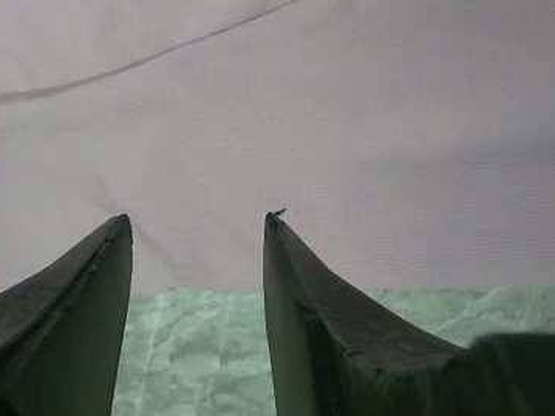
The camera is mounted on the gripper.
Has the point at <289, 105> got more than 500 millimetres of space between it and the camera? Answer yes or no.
no
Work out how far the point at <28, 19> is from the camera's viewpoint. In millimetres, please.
roughly 277 millimetres
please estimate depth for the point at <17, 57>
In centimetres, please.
roughly 28.4 centimetres
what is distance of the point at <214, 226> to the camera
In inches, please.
roughly 10.9 inches
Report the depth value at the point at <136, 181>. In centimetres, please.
roughly 28.4 centimetres
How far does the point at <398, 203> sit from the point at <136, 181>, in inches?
roughly 4.7 inches
